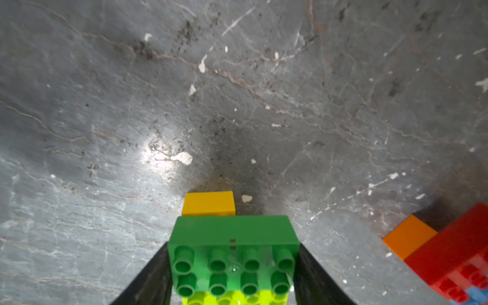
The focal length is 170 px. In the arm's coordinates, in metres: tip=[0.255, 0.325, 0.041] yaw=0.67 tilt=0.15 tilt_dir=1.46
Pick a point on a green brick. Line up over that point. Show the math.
Green brick: at (232, 229)
Spot straight below the gripper: (236, 250)
Error right in the picture ≈ -0.002 m
Error up in the picture ≈ 0.008 m
Picture right, in the arm's axes = (cos(yaw), sin(yaw)) = (cos(0.67), sin(0.67)) = (0.784, 0.621)
Picture up, in the arm's axes = (-sin(yaw), cos(yaw)) = (-0.621, 0.784)
Move = error right * picture right + error up * picture up = -0.002 * (0.784, 0.621) + 0.008 * (-0.621, 0.784) = (-0.007, 0.005) m
Target = tip + move = (0.255, 0.325) + (-0.007, 0.005) = (0.248, 0.330) m
Length of the move = sqrt((-0.007)^2 + 0.005^2) = 0.009 m
Already lined up (within 0.02 m)? 0.009 < 0.02, so yes
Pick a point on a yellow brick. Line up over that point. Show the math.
Yellow brick: at (208, 203)
Spot straight below the gripper: (236, 250)
Error right in the picture ≈ -0.016 m
Error up in the picture ≈ 0.013 m
Picture right, in the arm's axes = (cos(yaw), sin(yaw)) = (cos(0.67), sin(0.67)) = (0.784, 0.621)
Picture up, in the arm's axes = (-sin(yaw), cos(yaw)) = (-0.621, 0.784)
Move = error right * picture right + error up * picture up = -0.016 * (0.784, 0.621) + 0.013 * (-0.621, 0.784) = (-0.021, 0.000) m
Target = tip + move = (0.255, 0.325) + (-0.021, 0.000) = (0.234, 0.325) m
Length of the move = sqrt((-0.021)^2 + 0.000^2) = 0.021 m
Already lined up (within 0.02 m)? 0.021 >= 0.02, so no
